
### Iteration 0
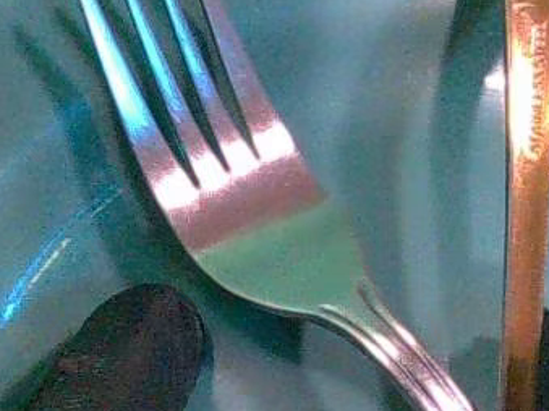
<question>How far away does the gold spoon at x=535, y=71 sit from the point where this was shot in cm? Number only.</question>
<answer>9.7</answer>
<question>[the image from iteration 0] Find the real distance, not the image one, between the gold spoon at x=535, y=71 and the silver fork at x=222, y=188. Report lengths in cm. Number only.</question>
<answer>5.0</answer>
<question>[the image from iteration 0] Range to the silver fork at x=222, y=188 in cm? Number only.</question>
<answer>10.4</answer>

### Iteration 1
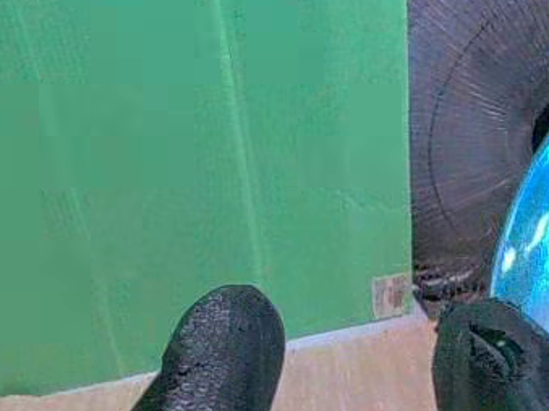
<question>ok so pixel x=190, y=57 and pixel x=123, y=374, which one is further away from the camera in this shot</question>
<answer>pixel x=123, y=374</answer>
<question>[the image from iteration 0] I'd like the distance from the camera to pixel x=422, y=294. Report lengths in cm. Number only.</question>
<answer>10.2</answer>
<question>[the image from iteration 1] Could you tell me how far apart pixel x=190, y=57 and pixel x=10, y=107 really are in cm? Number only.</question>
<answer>8.7</answer>
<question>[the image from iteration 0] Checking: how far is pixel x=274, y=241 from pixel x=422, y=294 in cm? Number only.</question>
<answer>2.5</answer>
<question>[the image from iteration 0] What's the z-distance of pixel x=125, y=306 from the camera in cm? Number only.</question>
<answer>9.2</answer>
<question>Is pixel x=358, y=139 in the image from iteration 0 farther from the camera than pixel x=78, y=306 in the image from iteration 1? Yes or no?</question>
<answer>No</answer>
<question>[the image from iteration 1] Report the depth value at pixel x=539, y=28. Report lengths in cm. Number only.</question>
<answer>59.6</answer>
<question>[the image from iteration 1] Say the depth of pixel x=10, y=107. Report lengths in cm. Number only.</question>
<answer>31.9</answer>
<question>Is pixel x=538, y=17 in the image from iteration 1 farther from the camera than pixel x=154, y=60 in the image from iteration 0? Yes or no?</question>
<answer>Yes</answer>
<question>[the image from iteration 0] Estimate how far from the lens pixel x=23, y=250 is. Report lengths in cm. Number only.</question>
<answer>10.1</answer>
